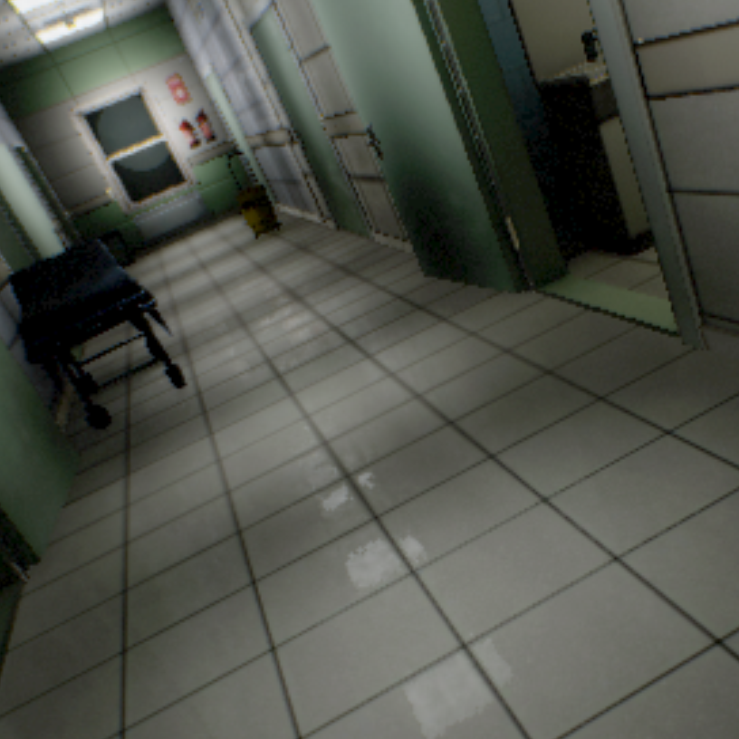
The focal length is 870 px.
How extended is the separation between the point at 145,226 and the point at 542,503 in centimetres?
1442

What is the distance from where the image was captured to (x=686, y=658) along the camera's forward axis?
1876 mm

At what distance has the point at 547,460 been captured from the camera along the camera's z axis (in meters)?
3.09

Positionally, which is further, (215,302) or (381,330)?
(215,302)

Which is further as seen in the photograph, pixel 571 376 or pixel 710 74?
pixel 571 376

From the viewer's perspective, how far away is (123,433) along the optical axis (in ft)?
19.4

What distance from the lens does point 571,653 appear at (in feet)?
6.80

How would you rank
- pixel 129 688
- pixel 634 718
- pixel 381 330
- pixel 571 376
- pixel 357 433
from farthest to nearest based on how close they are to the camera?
pixel 381 330 → pixel 357 433 → pixel 571 376 → pixel 129 688 → pixel 634 718

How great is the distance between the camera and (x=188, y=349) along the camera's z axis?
7.54 m

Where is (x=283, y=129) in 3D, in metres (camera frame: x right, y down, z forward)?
(-0.84, -2.54, 10.30)

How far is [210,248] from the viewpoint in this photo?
533 inches

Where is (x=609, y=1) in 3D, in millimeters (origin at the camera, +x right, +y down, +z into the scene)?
(825, -1208, 3035)

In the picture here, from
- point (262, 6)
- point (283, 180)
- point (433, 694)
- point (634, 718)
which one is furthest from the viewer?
point (283, 180)

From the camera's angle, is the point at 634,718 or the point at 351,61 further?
the point at 351,61

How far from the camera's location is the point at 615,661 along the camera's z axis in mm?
1974

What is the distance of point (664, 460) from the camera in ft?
8.97

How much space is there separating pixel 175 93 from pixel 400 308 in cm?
1146

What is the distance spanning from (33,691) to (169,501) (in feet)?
4.37

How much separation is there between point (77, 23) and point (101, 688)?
42.3ft

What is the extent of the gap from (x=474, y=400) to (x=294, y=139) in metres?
6.84

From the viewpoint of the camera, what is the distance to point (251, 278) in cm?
958

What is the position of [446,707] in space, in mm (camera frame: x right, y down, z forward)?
(197, 858, 2095)

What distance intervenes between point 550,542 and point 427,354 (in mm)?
2306
